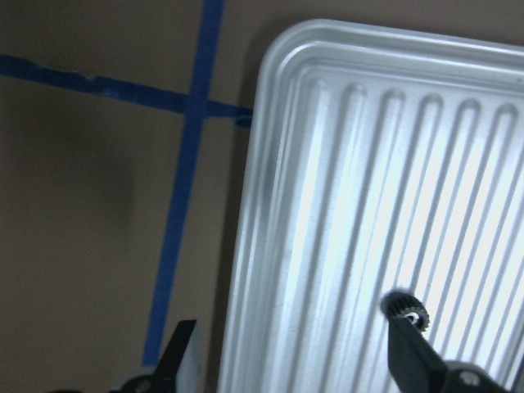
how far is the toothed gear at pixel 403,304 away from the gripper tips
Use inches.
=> 3.7 in
